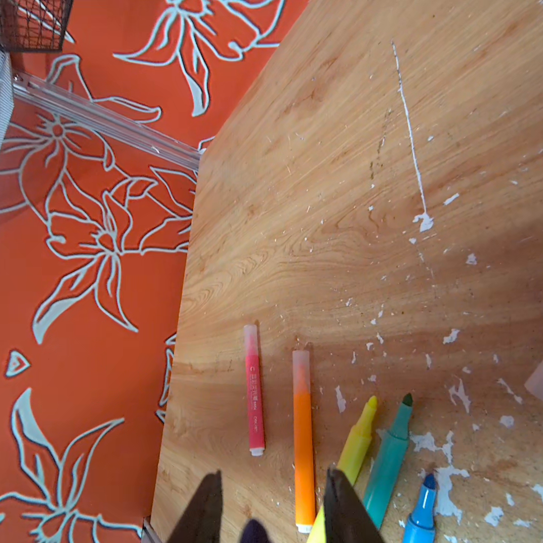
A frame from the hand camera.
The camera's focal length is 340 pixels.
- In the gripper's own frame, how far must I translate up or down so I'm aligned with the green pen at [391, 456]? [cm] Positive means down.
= +9.1
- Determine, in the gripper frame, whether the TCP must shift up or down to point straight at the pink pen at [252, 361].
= down
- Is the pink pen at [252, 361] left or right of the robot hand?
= left
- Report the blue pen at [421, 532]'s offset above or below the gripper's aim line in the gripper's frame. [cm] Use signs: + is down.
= +10.5
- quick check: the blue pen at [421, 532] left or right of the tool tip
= right
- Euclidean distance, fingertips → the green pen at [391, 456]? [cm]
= 14.4
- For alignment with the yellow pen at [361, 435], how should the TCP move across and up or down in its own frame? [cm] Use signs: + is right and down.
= [+5.8, +9.8]
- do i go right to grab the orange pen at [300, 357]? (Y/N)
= Y
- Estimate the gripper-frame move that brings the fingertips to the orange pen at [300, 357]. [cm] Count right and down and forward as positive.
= [+2.1, +9.7, +19.2]
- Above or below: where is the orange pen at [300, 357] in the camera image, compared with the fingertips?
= above
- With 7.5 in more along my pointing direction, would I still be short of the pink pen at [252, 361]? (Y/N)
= Y
